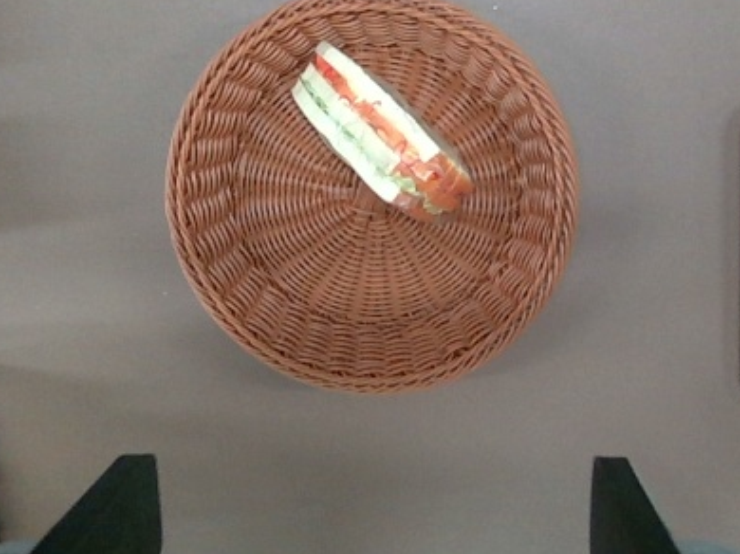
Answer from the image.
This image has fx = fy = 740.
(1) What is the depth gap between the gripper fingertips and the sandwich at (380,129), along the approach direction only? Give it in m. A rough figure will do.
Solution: 0.31 m
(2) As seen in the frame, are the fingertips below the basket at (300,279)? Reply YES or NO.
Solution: YES
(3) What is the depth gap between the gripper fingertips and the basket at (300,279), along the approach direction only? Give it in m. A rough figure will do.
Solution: 0.41 m
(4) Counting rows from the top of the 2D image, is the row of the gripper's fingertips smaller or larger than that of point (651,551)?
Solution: smaller
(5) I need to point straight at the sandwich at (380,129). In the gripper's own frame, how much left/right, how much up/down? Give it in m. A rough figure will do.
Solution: 0.02 m left / 0.07 m up
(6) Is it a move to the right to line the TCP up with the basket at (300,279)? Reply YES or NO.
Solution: NO
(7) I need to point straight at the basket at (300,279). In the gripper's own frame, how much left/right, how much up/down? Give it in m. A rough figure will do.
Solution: 0.09 m left / 0.05 m down
